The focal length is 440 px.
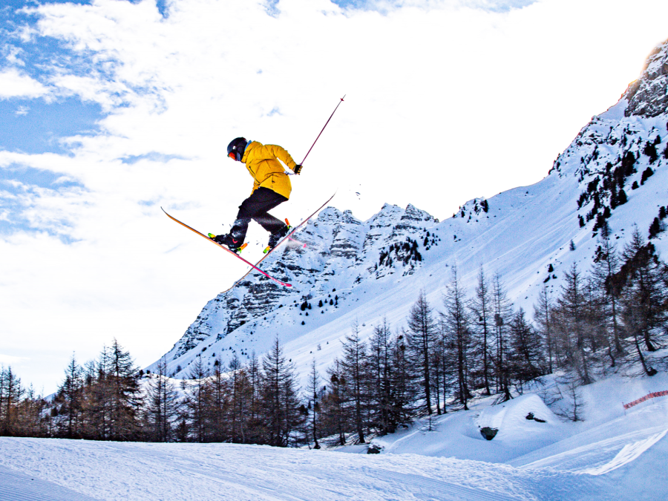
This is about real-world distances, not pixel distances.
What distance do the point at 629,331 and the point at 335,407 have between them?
18.9m

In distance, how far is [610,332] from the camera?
28722mm

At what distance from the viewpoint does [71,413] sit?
27401mm

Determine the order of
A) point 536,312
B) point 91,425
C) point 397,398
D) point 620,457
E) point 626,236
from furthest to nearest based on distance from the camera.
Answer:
point 626,236 → point 536,312 → point 397,398 → point 91,425 → point 620,457

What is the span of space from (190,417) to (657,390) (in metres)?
28.2

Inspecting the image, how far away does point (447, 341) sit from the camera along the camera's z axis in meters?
35.4

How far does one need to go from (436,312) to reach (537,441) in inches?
1655

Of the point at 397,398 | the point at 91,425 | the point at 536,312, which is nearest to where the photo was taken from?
the point at 91,425

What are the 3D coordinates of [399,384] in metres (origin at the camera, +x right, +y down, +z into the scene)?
(4.28, 8.94, 29.50)

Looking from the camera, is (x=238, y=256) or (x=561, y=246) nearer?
(x=238, y=256)

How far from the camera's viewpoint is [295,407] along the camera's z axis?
106 ft

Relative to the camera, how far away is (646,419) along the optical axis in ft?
60.9

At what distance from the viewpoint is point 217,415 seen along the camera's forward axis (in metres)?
29.6

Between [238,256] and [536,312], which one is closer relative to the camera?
[238,256]

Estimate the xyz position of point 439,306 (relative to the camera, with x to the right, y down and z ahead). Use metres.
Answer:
(15.40, 8.26, 66.25)

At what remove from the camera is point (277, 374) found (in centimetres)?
3185

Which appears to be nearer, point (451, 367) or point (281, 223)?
point (281, 223)

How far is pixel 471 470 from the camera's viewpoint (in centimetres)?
842

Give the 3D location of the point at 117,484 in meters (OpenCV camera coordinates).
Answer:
(-2.97, 3.20, 5.81)

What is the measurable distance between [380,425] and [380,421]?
10.9 inches

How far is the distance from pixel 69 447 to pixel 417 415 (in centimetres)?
2628

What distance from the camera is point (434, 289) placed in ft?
252

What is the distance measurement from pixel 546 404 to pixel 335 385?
17.4 m
